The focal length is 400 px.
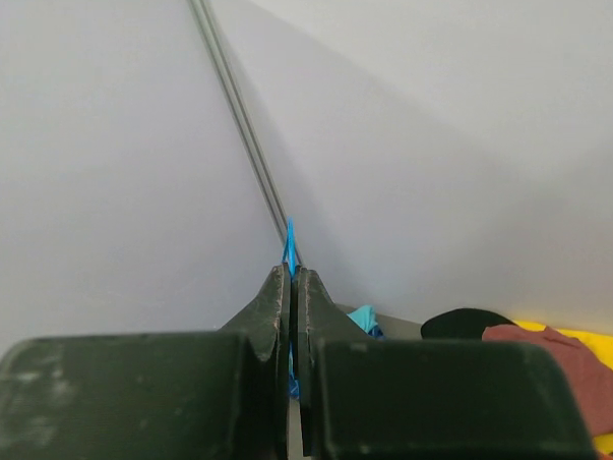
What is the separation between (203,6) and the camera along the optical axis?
33.81 inches

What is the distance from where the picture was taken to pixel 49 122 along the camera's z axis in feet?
2.237

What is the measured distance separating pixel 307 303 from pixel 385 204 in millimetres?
780

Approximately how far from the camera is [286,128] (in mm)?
919

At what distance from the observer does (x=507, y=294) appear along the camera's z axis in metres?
0.793

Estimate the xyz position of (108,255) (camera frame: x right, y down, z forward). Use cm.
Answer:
(-38.8, 5.1, 77.3)

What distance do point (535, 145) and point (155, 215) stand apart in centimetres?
71.9

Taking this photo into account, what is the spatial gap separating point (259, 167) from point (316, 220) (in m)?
0.199

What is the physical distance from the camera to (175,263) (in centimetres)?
88.4

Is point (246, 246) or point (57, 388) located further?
point (246, 246)

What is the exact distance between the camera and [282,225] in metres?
1.095

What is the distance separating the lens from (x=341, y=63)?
0.745m

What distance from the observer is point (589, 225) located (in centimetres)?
63.0

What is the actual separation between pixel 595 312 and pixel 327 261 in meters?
0.601

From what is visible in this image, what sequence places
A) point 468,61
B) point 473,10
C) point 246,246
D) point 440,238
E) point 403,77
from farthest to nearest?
point 246,246 > point 440,238 > point 403,77 > point 468,61 > point 473,10

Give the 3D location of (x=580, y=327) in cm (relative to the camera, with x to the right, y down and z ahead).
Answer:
(50.8, 18.0, 73.2)

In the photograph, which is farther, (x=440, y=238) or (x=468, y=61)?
(x=440, y=238)

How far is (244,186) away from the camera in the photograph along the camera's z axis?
101.1 centimetres

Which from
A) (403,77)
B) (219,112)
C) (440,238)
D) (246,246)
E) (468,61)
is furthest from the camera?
(246,246)

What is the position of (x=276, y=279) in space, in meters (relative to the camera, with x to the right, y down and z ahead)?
(-0.010, 0.016, 0.126)

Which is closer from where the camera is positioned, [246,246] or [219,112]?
[219,112]

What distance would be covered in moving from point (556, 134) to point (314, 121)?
455mm

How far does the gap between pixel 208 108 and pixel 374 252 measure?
0.516 metres
